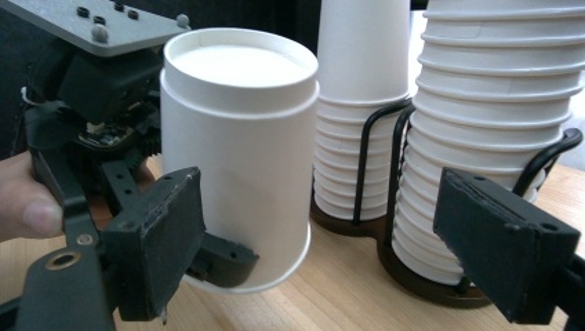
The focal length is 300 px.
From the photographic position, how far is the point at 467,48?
15.9 centimetres

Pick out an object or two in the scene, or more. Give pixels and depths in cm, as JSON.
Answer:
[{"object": "held cup", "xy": [242, 151], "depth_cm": 11.0}]

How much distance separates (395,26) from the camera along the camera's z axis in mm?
224

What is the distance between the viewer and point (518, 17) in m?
0.141

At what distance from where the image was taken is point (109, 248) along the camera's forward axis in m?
0.062

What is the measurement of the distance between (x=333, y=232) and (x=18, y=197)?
24.2cm

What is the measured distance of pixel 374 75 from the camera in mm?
232

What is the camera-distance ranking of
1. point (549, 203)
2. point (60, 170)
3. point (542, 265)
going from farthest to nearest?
point (549, 203)
point (60, 170)
point (542, 265)

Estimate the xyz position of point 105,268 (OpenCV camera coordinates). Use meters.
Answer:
(-0.039, 0.022, 0.062)

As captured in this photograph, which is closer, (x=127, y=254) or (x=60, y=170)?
(x=127, y=254)

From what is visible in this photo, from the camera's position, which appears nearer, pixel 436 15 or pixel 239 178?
pixel 239 178

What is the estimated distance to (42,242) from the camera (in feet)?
1.028

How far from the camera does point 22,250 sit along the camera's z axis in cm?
30.4

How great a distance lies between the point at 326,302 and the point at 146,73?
0.201 m

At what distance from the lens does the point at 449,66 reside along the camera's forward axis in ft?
0.551

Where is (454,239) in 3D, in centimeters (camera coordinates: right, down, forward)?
(4.7, 2.2, 8.7)

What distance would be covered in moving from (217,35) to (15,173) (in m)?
0.117

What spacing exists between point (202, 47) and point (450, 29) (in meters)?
0.133
